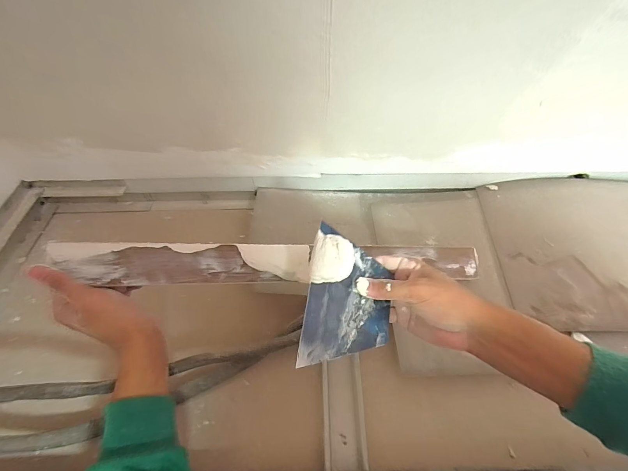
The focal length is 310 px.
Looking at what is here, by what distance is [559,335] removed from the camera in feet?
0.937

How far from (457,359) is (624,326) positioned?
0.728ft

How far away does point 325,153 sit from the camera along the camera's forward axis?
510mm

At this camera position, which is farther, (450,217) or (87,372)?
(450,217)

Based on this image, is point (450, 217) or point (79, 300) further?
point (450, 217)

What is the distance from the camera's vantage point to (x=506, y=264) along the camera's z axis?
49.3cm

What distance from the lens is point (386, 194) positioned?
1.972ft

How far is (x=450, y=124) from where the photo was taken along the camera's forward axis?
20.72 inches

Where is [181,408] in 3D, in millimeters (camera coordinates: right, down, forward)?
(-167, 217, 393)

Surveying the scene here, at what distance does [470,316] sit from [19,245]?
2.299 feet

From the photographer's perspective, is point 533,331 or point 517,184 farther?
point 517,184

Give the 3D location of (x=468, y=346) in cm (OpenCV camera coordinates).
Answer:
(15.5, 11.1, 31.3)

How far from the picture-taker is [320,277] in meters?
0.313

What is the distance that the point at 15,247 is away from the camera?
20.77 inches

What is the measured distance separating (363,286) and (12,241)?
589 mm

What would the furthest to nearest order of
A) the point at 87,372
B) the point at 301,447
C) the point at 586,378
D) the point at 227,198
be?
the point at 227,198, the point at 87,372, the point at 301,447, the point at 586,378

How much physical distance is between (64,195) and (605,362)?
0.819 m

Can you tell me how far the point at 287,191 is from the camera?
22.92 inches

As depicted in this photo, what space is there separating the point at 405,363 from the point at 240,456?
236 millimetres

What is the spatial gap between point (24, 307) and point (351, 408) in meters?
0.518

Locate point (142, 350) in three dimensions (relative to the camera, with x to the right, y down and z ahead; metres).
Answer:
(-0.176, 0.118, 0.320)

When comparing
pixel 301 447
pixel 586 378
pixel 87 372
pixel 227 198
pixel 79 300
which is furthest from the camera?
pixel 227 198

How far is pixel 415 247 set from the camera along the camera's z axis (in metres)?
0.455
